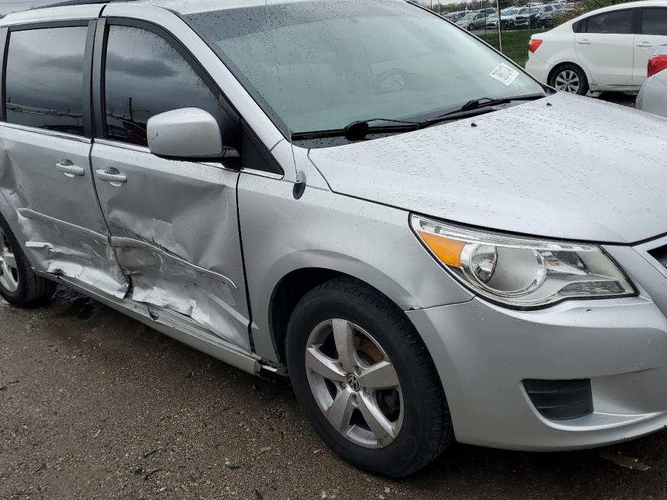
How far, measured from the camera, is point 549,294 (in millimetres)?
2215

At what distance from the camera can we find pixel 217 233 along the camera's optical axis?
3.05 metres

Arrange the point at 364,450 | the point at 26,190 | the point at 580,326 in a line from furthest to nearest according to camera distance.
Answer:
1. the point at 26,190
2. the point at 364,450
3. the point at 580,326

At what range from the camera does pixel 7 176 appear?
4.42 metres

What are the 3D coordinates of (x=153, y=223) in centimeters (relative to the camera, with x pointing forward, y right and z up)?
(336, -80, 12)

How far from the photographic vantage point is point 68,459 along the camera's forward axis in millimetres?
3224

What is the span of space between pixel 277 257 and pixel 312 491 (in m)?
0.88

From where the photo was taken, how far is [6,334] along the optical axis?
15.5 feet

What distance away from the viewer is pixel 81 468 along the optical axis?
3.14m

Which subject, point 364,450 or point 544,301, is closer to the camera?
point 544,301

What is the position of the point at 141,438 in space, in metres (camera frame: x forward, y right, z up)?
(3.32, -0.84, -0.82)

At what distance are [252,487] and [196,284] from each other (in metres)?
0.92

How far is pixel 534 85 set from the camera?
12.0ft

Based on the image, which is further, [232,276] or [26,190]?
[26,190]

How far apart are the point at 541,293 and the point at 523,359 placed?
21 centimetres

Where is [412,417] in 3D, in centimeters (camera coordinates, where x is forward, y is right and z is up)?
(250, 27, -56)

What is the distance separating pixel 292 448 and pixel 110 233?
1.41m

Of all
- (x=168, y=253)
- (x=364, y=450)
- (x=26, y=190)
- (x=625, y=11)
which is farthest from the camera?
(x=625, y=11)

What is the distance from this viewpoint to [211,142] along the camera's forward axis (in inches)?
110

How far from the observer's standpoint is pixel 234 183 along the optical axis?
2929 mm

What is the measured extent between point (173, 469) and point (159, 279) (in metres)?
0.91

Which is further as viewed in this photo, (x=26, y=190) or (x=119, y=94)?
(x=26, y=190)

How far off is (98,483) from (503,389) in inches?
67.0
